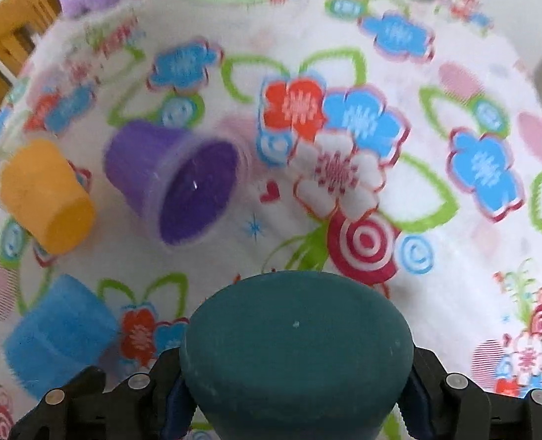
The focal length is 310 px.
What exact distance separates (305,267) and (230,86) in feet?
0.54

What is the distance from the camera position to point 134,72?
26.7cm

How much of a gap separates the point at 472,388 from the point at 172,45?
0.35m

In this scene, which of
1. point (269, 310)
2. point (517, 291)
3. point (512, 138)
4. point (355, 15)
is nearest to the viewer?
point (269, 310)

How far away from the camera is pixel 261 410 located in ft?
0.20

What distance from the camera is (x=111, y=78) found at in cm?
26.9

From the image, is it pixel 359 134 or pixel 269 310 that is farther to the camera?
pixel 359 134

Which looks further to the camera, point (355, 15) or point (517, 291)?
point (355, 15)

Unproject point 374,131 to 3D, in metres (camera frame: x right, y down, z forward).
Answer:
(0.079, -0.070, 0.220)

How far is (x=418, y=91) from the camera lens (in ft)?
0.76

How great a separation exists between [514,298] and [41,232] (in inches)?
13.57

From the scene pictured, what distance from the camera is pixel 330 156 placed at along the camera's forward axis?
21.5 centimetres

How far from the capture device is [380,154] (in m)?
0.21

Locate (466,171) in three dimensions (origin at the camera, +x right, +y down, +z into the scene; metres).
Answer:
(0.154, -0.042, 0.205)

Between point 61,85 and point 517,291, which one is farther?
point 61,85

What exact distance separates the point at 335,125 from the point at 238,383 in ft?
0.66

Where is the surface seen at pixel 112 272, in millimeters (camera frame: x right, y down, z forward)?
(-117, 36, 201)

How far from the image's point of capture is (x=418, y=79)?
9.33 inches

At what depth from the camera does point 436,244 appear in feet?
0.62

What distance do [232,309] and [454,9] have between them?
0.45m

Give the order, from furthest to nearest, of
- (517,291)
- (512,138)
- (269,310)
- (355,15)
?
(355,15), (512,138), (517,291), (269,310)

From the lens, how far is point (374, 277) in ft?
0.61

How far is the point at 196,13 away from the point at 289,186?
26.0cm
